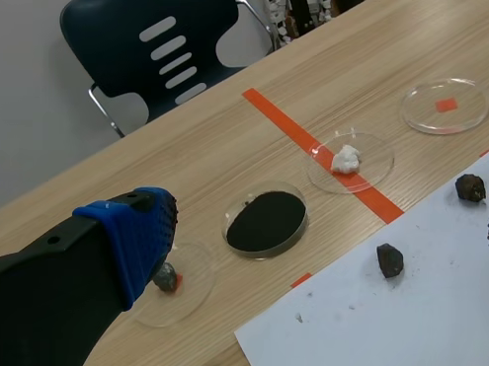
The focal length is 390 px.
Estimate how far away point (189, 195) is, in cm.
45.4
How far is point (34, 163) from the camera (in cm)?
104.2
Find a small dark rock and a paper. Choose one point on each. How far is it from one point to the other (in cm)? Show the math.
Small dark rock: pixel (470, 187), depth ≈ 33.1 cm
Paper: pixel (436, 350), depth ≈ 27.1 cm
Gap across the image ≈ 12.8 cm
Depth gap = 33.1 − 27.1 = 6.0 cm
Total distance = √(gap across the image² + depth gap²) = √(12.8² + 6.0²) = 14.1 cm
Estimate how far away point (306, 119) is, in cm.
48.7
